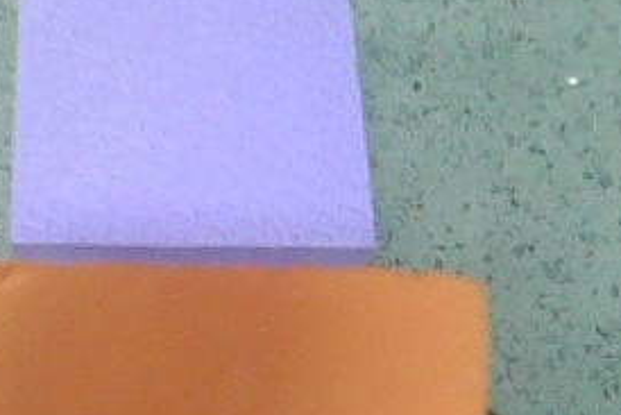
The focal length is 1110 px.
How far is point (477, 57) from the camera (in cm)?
26.9
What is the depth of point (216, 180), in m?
0.18
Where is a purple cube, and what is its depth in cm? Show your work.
Location: (189, 109)
Endpoints: (18, 100), (360, 105)
Span in pixels = √((360 − 18)² + (105 − 100)²) = 342 px
True span ≈ 5.9 cm
Depth = focal length × true span ÷ span in pixels = 1110 × 5.9 ÷ 342 = 19.1 cm
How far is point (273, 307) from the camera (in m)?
0.10
